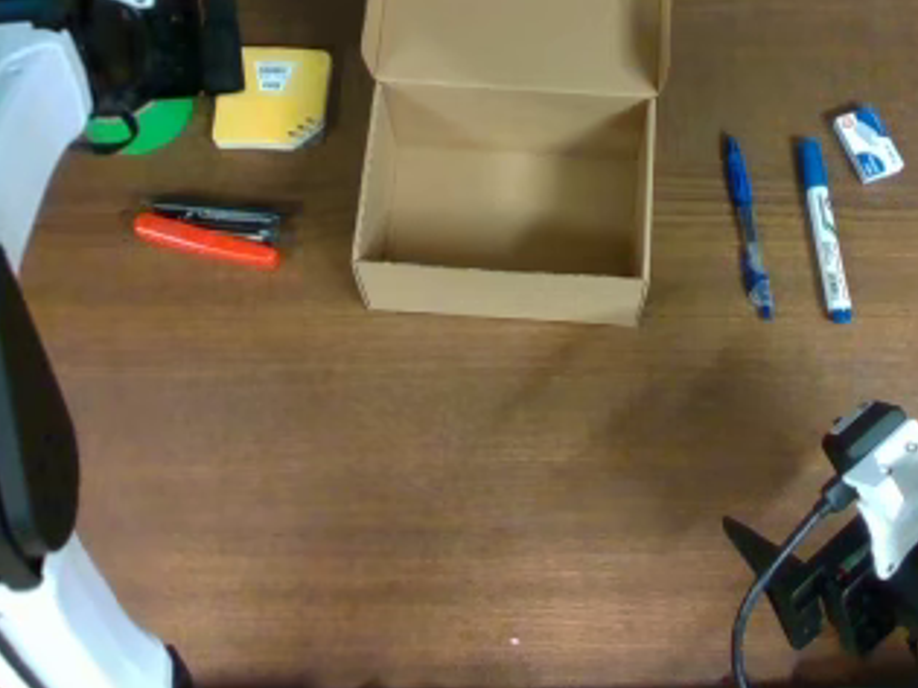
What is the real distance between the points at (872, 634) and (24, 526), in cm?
46.3
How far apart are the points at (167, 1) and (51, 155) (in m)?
0.24
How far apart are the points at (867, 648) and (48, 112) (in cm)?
51.5
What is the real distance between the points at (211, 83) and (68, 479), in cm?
37.5
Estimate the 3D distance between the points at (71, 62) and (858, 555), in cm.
47.5
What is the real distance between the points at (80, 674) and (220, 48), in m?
0.40
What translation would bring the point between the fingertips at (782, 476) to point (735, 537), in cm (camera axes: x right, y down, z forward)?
-3.4, 2.7, -3.7
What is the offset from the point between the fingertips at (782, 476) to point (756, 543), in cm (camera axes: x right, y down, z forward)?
-2.5, 2.5, -5.5
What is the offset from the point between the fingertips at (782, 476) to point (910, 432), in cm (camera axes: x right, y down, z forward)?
6.7, -3.4, -3.7
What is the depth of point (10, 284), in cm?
48.6
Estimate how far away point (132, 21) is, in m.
0.78
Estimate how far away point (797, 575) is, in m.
0.71
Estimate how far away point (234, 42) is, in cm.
85.4
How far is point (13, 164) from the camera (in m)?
0.56
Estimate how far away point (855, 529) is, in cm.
72.3
